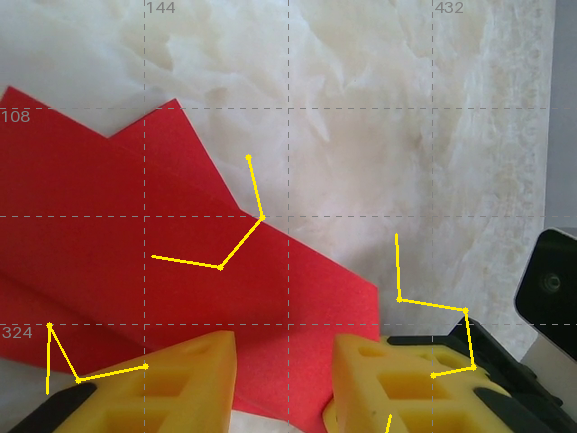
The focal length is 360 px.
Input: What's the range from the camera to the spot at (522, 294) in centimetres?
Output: 14.1
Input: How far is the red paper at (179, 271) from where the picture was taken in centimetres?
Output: 9.1
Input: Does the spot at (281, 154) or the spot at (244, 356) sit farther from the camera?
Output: spot at (281, 154)
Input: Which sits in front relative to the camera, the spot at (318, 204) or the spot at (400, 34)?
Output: spot at (318, 204)
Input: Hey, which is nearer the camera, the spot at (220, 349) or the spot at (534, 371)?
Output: spot at (220, 349)
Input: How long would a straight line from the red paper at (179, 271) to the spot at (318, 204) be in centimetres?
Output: 6.9
